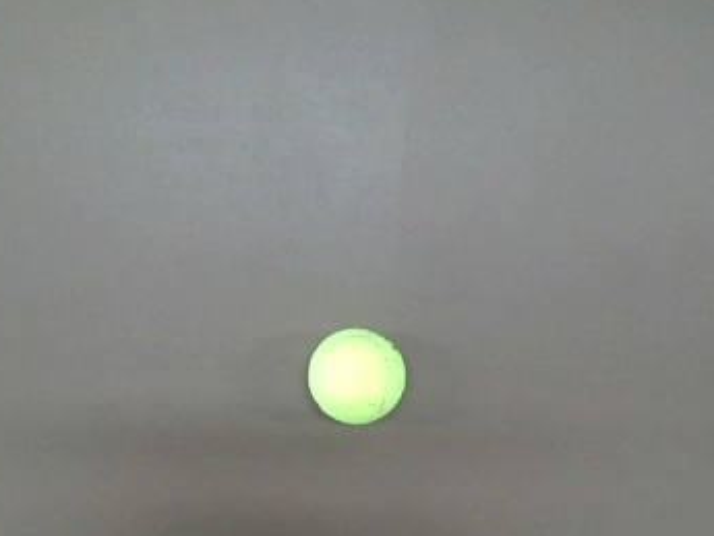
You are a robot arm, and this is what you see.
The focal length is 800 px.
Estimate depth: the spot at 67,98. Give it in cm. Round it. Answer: Around 55 centimeters.
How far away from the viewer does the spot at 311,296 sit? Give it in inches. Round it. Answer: Around 22 inches.
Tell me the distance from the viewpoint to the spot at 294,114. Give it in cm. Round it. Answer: Around 57 centimeters.
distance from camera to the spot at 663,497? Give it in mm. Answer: Around 586 millimeters.
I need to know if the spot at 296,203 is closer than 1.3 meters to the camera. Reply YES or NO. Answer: YES.
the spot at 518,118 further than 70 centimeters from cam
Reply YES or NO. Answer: NO.
